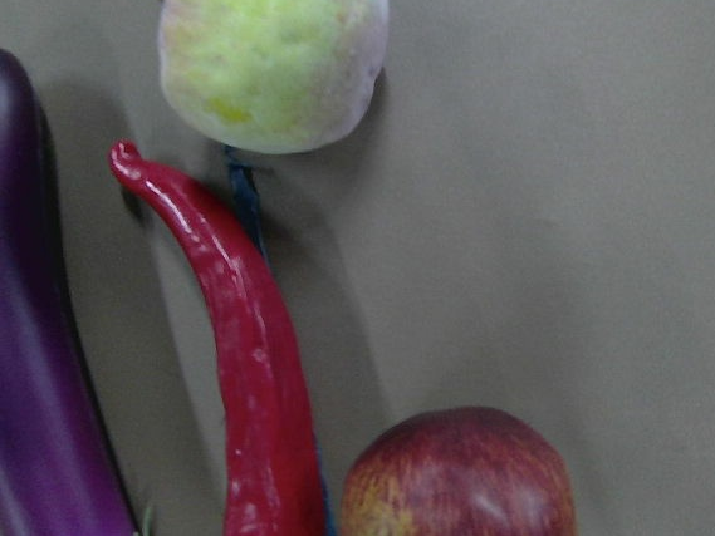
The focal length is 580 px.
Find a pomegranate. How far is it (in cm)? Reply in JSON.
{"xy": [458, 480], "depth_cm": 15.3}
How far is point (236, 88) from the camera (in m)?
0.165
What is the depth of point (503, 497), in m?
0.152
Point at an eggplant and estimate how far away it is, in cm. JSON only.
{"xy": [39, 360], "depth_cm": 20.6}
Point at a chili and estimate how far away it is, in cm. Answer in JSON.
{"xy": [253, 360], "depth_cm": 19.5}
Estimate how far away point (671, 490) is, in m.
0.204
